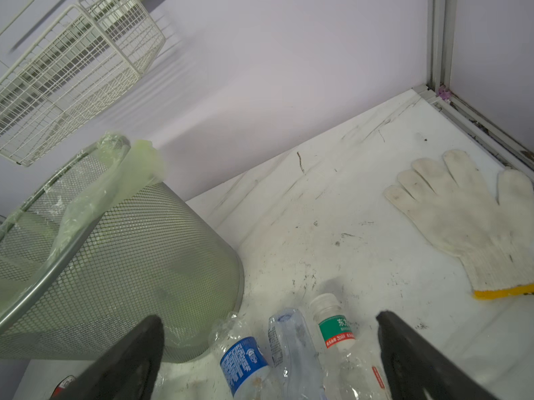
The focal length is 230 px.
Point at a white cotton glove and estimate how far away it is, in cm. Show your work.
Pixel: (483, 231)
Edges: (449, 253), (530, 181)
Span in the image = √((530 − 449)² + (253 − 181)²) = 108 px
True span ≈ 14.0 cm
Distance from the camera = focal length × true span ÷ span in the image = 230 × 14.0 ÷ 108 = 29.8 cm
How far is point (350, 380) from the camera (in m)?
0.279
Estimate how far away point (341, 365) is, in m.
0.290
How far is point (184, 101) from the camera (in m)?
0.490
